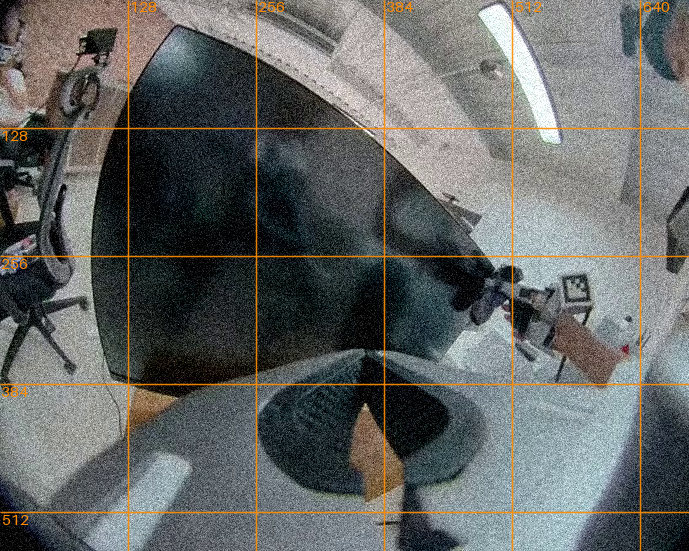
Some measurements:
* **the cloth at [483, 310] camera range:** 0.3m
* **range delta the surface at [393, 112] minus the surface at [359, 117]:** -1.0m
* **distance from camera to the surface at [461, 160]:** 2.3m
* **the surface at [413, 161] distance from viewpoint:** 3.2m
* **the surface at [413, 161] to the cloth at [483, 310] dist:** 3.9m
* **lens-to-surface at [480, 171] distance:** 2.0m
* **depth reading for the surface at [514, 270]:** 0.3m
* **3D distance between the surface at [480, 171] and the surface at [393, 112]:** 2.0m
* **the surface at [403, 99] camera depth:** 2.2m
